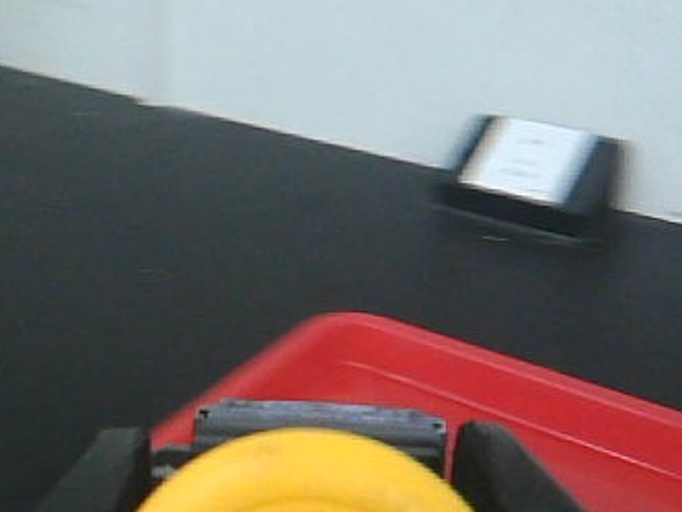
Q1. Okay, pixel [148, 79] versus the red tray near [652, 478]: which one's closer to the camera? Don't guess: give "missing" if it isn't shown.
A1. red tray near [652, 478]

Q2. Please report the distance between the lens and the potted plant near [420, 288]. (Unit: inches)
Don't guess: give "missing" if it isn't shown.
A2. missing

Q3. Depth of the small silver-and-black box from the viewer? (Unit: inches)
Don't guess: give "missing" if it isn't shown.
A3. 37.5

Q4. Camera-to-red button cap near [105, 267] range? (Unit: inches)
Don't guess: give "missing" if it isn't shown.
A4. missing

